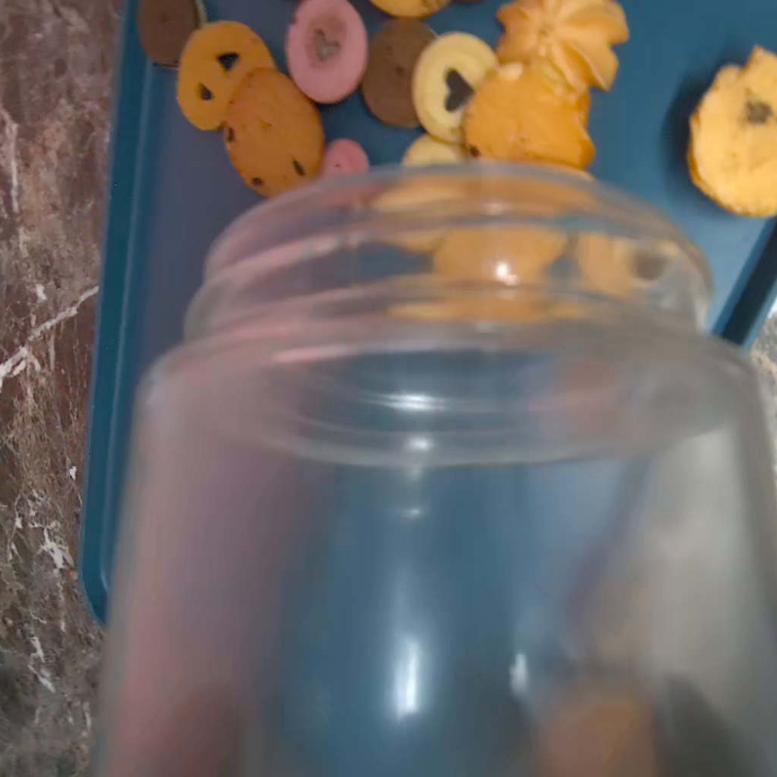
the blue tray seen at (143, 328) / the cookie seen at (271, 130) distance: 12.5 cm
the cookie width estimate: 4.0 cm
farther from camera (the cookie vs the blue tray): The blue tray
